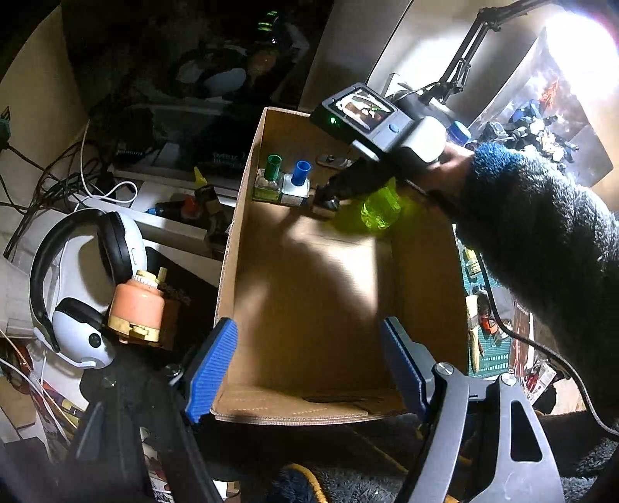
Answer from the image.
Using depth, how far is the spot at x=313, y=351 from the spot at x=395, y=85? Round it. Say it as you would aloud.
fifty-three centimetres

What is the distance between the camera and the spot at x=167, y=248? Round it. Say it as you would aloud.
thirty-two centimetres

Quick sanity check: the spot at x=310, y=229 more than 30 centimetres out from the camera? Return a boolean.
true

